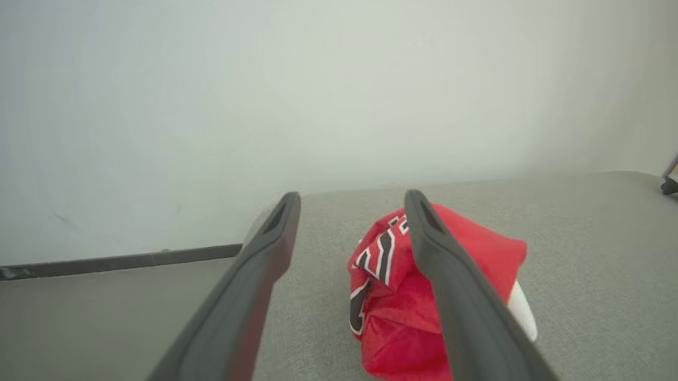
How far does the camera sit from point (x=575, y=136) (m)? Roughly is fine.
Roughly 0.83 metres

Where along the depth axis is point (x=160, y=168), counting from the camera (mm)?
Roughly 634 millimetres

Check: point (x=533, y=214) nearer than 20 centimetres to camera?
No

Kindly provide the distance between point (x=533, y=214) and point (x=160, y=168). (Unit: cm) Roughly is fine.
Roughly 77 centimetres

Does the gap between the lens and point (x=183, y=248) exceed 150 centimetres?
No

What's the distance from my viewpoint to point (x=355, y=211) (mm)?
Roughly 421 millimetres

